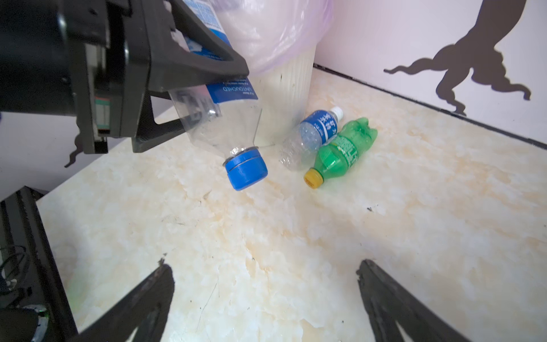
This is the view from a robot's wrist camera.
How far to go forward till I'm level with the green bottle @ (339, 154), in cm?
About 23 cm along the axis.

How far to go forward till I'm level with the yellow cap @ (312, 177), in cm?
About 21 cm along the axis.

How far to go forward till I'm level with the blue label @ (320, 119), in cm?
About 29 cm along the axis.

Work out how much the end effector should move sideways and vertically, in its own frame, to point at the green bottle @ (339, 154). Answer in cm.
Move 13 cm to the right and 5 cm down.

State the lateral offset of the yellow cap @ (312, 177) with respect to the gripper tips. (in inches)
3 in to the right or so.

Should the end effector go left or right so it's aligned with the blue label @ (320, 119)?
Confirmed: right.

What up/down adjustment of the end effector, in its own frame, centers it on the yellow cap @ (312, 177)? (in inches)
In the tool frame, the vertical correction needed to align with the yellow cap @ (312, 177) is 3 in down.

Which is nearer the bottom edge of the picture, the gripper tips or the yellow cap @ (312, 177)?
The gripper tips are closer to the bottom edge than the yellow cap @ (312, 177).

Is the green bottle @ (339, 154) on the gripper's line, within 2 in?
no

